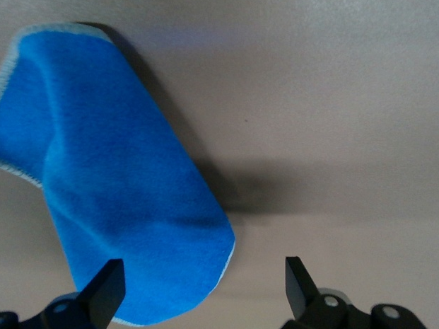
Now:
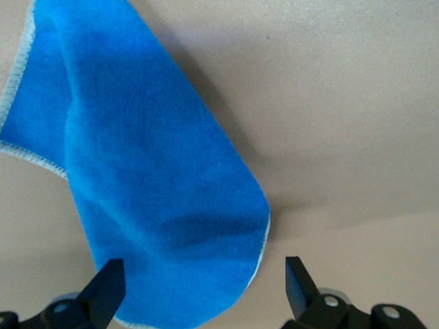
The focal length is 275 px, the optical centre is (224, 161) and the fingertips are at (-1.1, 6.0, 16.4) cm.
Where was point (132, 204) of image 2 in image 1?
[108, 228]
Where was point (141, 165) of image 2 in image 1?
[119, 195]
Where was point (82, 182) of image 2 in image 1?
[61, 203]
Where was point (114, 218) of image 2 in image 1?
[90, 234]
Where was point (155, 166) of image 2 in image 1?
[133, 198]
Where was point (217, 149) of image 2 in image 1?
[192, 191]
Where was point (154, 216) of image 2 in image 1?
[127, 240]
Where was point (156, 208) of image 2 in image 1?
[130, 233]
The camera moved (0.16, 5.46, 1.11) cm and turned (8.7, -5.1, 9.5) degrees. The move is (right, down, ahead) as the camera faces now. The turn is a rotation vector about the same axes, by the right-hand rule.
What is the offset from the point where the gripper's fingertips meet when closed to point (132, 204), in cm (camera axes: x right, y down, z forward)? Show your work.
Same point in image 1: (108, 228)
Lens distortion: small
Without the rotation = (108, 228) rotated by (-8.7, 5.1, -9.5) degrees = (147, 288)
Shift in y = 288 - 204 = 84 px
Pixels from centre = 288 - 161 = 127 px
Depth = (focal length * move down - pixels from centre * move ahead) / shift = (275 * 5.46 - 127 * 1.11) / 84 = (1501.5 - 140.97) / 84 = 1360.53 / 84 = 16.2 cm
Right of the camera = (x - centre x) * depth / focal length = (132 - 224) * 16.2 / 275 = -5.4 cm
Down from the camera = (y - centre y) * depth / focal length = (204 - 161) * 16.2 / 275 = 2.5 cm
Offset = (right, down, depth) - fingertips = (-5.4, 2.5, 16.2) - (-1.1, 6.0, 16.4) = (-4.3, -3.5, -0.2) cm
If I closed now, would that point be between the fingertips? no
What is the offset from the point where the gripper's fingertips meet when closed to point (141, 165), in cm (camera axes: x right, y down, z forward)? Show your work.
Same point in image 1: (119, 195)
Lens distortion: small
Without the rotation = (119, 195) rotated by (-8.7, 5.1, -9.5) degrees = (153, 252)
Shift in y = 252 - 165 = 87 px
Pixels from centre = 252 - 161 = 91 px
Depth = (focal length * move down - pixels from centre * move ahead) / shift = (275 * 5.46 - 91 * 1.11) / 87 = (1501.5 - 101.01) / 87 = 1400.49 / 87 = 16.1 cm
Right of the camera = (x - centre x) * depth / focal length = (141 - 224) * 16.1 / 275 = -4.9 cm
Down from the camera = (y - centre y) * depth / focal length = (165 - 161) * 16.1 / 275 = 0.2 cm
Offset = (right, down, depth) - fingertips = (-4.9, 0.2, 16.1) - (-1.1, 6.0, 16.4) = (-3.8, -5.8, -0.3) cm
If I closed now, would that point be between the fingertips? no
